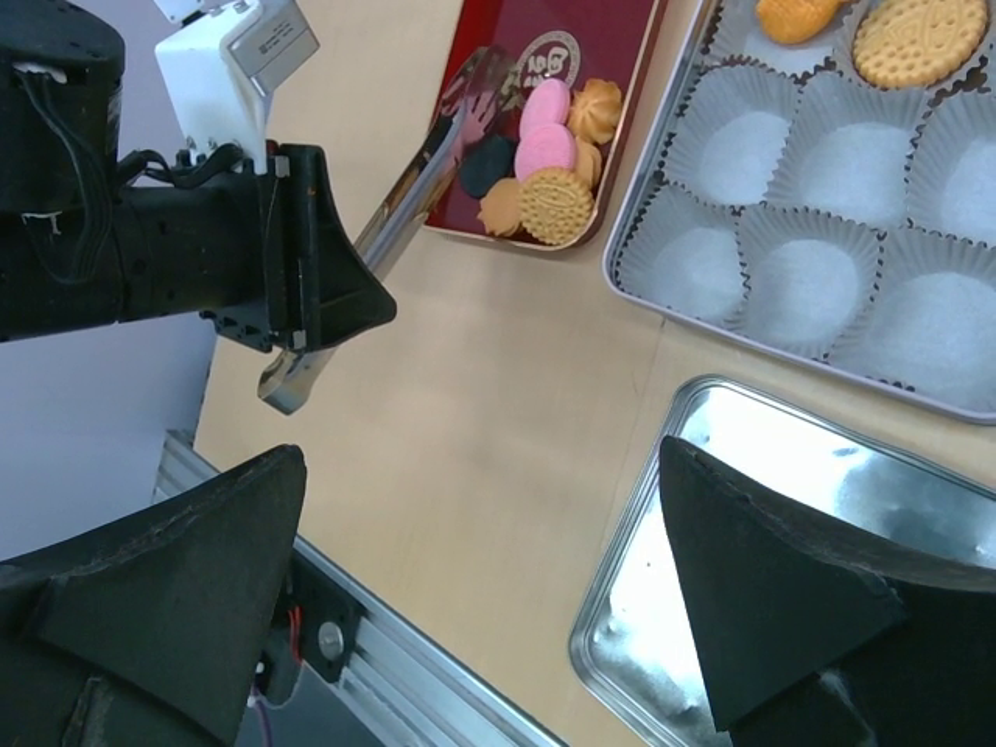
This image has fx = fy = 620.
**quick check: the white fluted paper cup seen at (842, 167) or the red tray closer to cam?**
white fluted paper cup

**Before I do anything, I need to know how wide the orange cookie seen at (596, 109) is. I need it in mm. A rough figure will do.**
30

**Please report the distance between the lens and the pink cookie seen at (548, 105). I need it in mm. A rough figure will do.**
381

